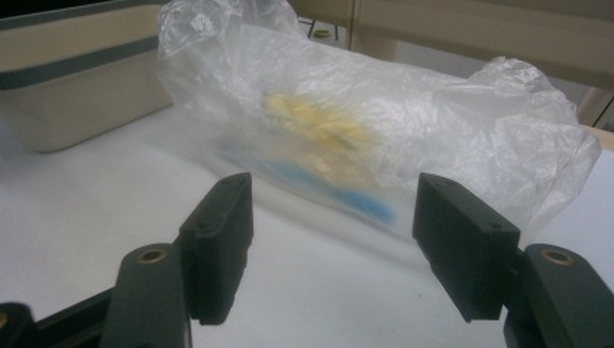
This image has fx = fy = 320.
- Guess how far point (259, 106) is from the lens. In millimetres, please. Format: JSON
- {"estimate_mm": 268}
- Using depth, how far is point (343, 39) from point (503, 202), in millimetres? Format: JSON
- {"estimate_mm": 2490}
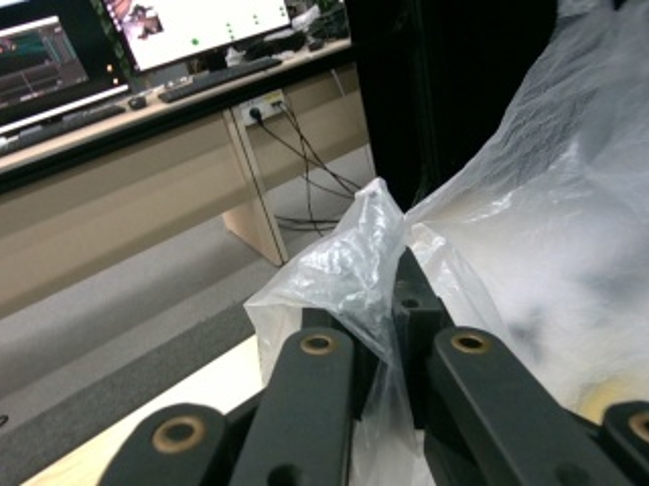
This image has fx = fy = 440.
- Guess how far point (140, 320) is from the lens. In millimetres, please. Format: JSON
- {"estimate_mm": 1753}
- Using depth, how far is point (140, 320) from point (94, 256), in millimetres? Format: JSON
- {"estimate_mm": 426}
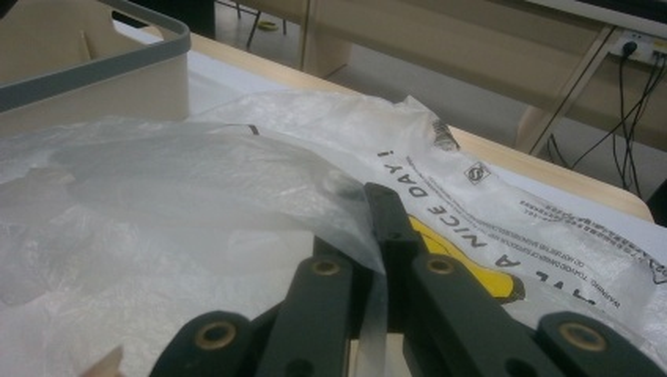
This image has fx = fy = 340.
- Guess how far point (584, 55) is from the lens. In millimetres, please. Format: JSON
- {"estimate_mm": 1238}
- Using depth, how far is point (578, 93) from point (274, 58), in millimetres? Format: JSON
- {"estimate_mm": 1584}
